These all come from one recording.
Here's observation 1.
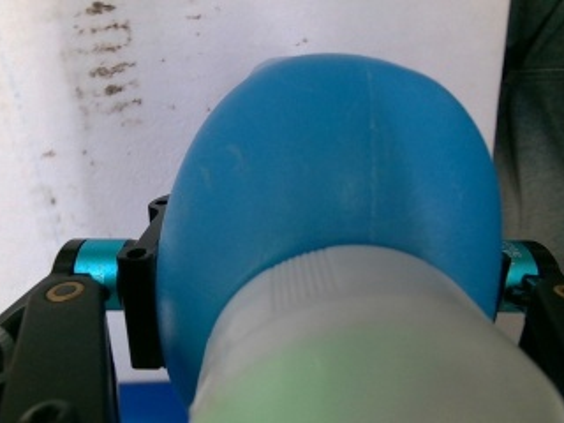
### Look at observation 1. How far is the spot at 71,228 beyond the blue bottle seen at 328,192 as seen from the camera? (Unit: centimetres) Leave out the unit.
16.5

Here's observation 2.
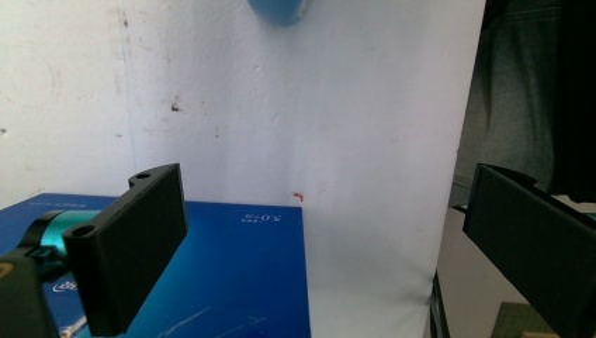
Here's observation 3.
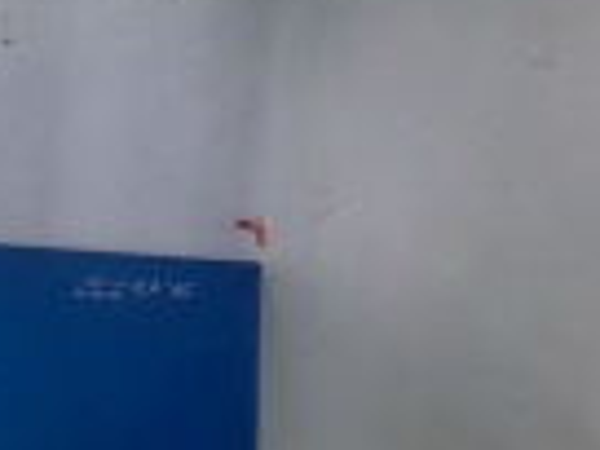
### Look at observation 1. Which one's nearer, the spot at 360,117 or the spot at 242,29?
spot at 360,117

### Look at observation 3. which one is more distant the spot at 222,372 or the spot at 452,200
spot at 452,200

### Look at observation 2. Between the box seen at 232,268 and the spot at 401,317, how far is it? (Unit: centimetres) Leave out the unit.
22.5

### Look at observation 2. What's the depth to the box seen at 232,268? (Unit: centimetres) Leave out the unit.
19.4

